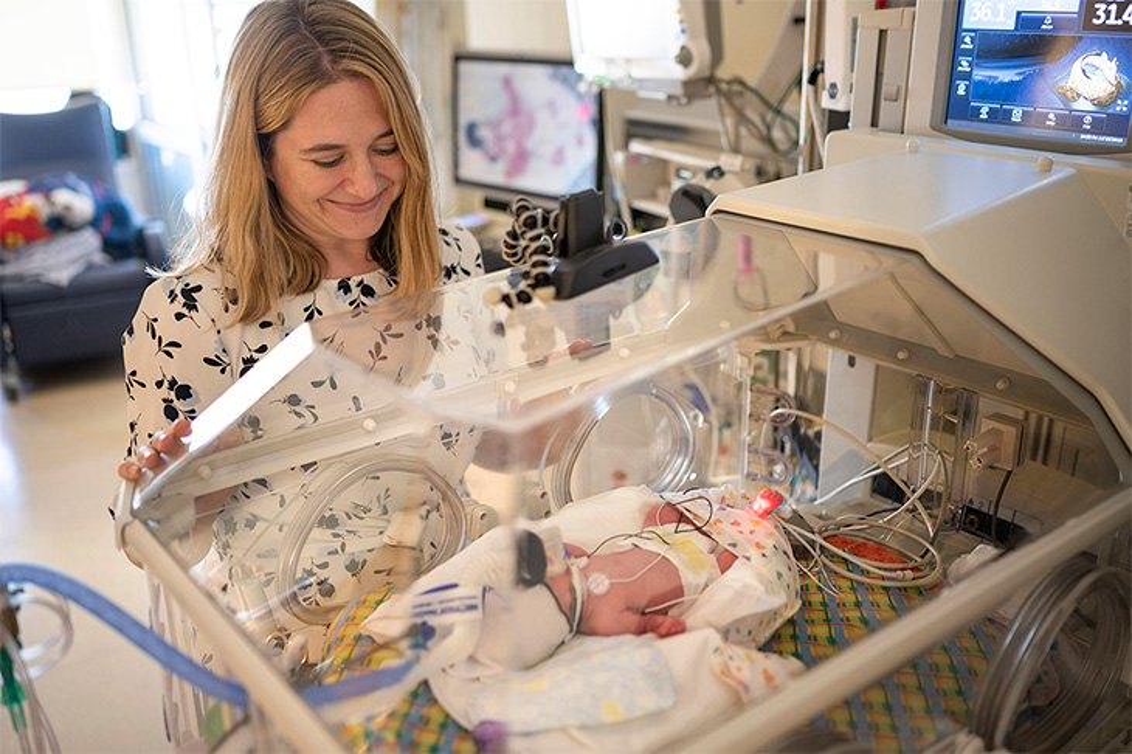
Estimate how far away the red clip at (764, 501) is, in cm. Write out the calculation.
Endpoints: (776, 489), (756, 516)
Actual span ≈ 4.6 cm
Span in pixels = √((776 - 756)² + (516 - 489)²) = 34 px
Focal length ≈ 990 px
Depth = focal length · actual span / span in pixels = 990 · 4.6 / 34 = 133.9 cm
